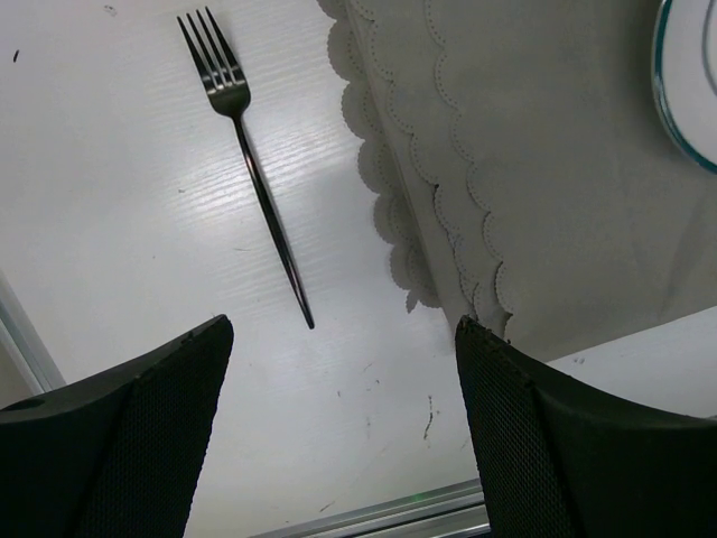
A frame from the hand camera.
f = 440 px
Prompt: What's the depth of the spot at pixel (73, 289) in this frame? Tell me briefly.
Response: Around 32.2 centimetres.

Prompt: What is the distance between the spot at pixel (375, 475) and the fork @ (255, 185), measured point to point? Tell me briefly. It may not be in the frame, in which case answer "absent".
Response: approx 25.6 centimetres

